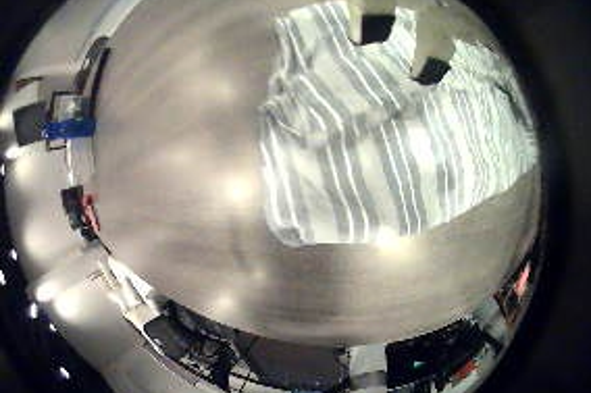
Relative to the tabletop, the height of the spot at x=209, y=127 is 0.0 centimetres.
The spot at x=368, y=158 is 1.9 centimetres above the tabletop.
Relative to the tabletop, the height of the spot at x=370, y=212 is 3.5 centimetres.
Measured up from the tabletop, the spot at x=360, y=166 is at 2.1 centimetres.
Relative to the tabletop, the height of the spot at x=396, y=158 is 1.8 centimetres.
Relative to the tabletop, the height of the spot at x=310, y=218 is 4.3 centimetres.
